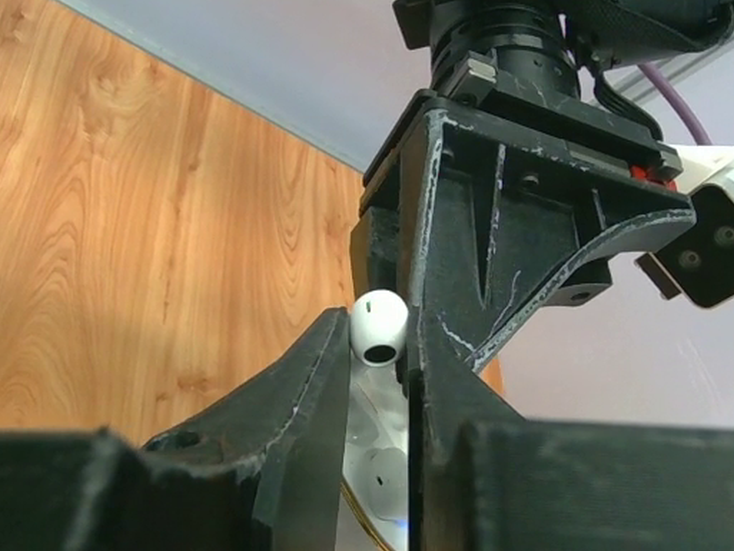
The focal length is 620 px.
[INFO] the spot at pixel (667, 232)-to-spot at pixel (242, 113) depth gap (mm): 463
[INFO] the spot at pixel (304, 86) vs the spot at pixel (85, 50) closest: spot at pixel (85, 50)
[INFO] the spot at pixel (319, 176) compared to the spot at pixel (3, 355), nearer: spot at pixel (3, 355)
